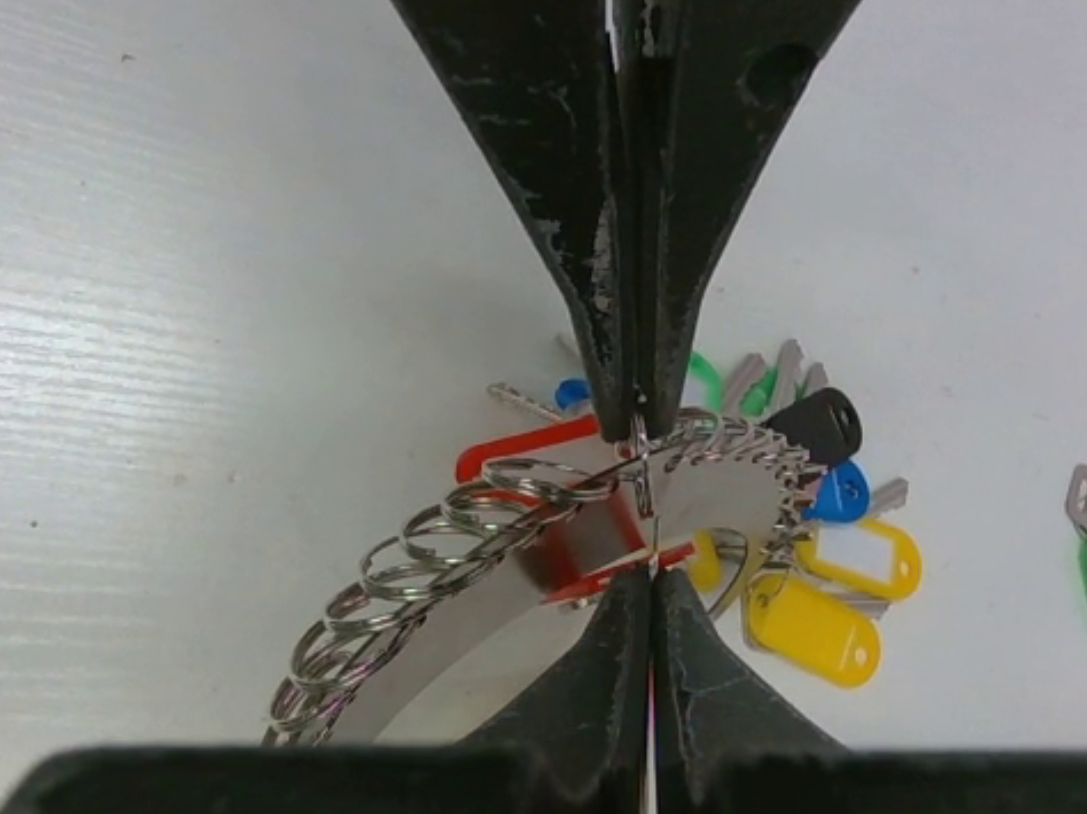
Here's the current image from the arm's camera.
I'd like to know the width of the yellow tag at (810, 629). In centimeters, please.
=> About 2.1 centimeters.
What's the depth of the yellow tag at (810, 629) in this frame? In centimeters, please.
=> About 25.5 centimeters.
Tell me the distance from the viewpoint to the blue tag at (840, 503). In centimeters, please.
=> About 25.9 centimeters.
